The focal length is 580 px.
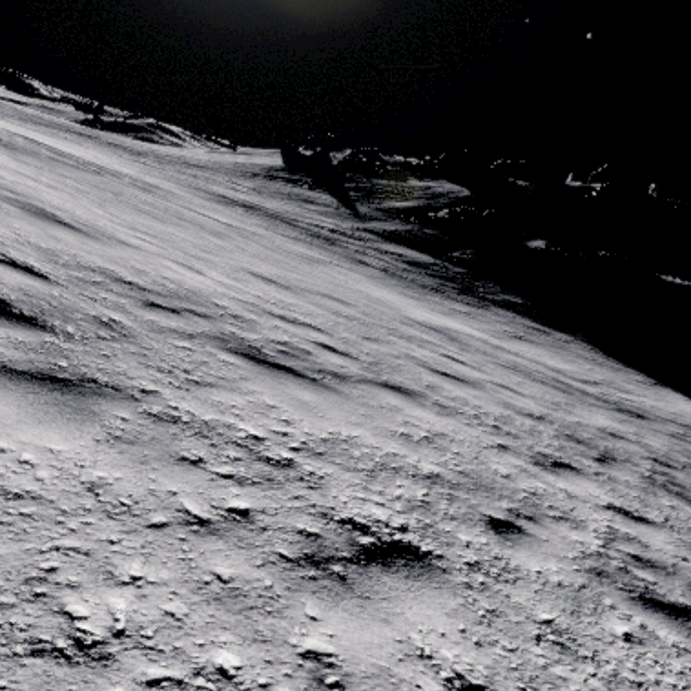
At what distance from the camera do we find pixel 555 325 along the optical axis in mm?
23163

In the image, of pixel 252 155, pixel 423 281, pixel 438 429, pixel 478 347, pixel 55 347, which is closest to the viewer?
pixel 55 347

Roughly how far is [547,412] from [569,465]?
294 cm

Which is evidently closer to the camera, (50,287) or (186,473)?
(186,473)

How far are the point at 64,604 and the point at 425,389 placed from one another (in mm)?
6115

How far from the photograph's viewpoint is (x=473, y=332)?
1710 centimetres

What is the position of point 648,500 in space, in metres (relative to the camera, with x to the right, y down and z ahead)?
(3.63, 1.85, 6.71)

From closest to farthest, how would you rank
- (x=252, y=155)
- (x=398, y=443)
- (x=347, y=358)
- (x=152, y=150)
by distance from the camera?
(x=398, y=443) → (x=347, y=358) → (x=152, y=150) → (x=252, y=155)

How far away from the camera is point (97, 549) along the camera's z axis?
2487mm

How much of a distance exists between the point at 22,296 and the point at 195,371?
1.39m

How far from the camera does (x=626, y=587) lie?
405 cm

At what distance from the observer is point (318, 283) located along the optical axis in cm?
1426

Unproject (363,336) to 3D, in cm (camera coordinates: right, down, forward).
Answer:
(37, -18, 996)

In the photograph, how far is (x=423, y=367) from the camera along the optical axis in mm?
9432

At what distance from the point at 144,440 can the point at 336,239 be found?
23.9 meters

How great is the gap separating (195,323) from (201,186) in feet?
83.1

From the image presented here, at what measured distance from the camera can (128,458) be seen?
3250mm

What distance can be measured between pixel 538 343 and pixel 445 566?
16.8m

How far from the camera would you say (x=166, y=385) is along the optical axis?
4467 mm

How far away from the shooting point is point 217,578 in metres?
2.58

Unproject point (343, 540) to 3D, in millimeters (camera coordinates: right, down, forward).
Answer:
(19, 1022, 3262)

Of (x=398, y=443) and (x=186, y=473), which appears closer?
(x=186, y=473)

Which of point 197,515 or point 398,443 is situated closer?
point 197,515
